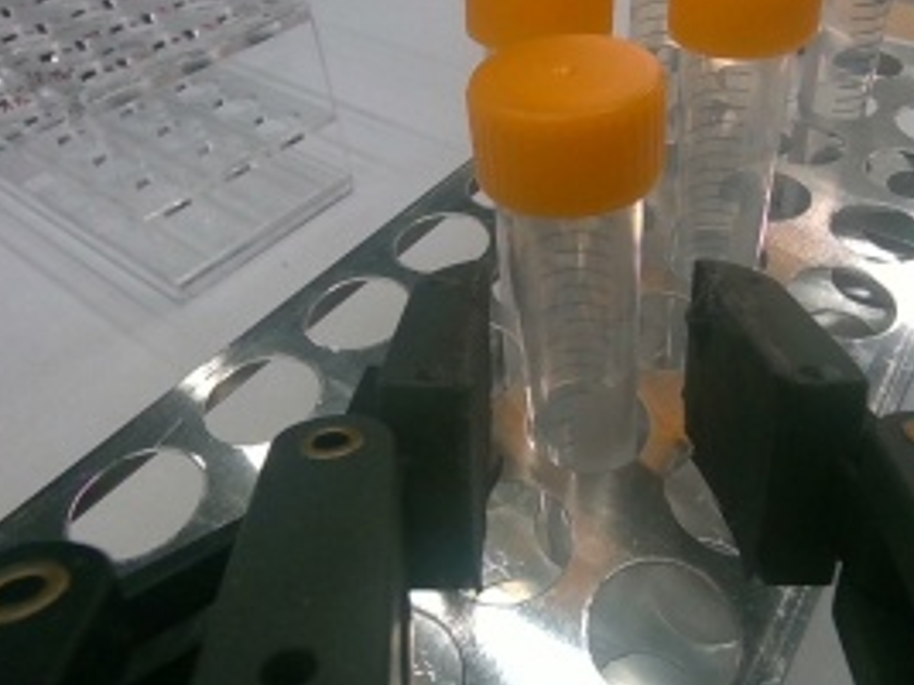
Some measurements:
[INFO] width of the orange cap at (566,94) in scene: 19mm.
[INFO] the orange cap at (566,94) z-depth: 75mm.
